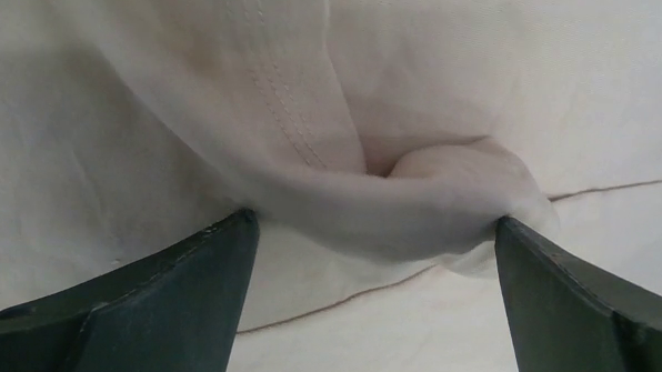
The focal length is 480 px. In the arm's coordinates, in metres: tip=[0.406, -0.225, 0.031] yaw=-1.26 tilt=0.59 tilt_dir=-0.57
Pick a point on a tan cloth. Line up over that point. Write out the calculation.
Tan cloth: at (199, 57)
Going straight down, the gripper lands at: (371, 226)
Gap right in the image ≈ -0.039 m
Gap up in the image ≈ 0.053 m
Image right, in the arm's axes = (cos(yaw), sin(yaw)) = (cos(-1.26), sin(-1.26)) = (0.306, -0.952)
Image up, in the arm's axes = (-sin(yaw), cos(yaw)) = (0.952, 0.306)
Move = gap right × image right + gap up × image up = -0.039 × (0.306, -0.952) + 0.053 × (0.952, 0.306) = (0.039, 0.053) m
Goal = tip + move = (0.406, -0.225) + (0.039, 0.053) = (0.445, -0.172) m
Distance to move = √(0.039² + 0.053²) = 0.066 m
Lined up before moving (within 0.02 m)? 0.066 ≥ 0.02, so no
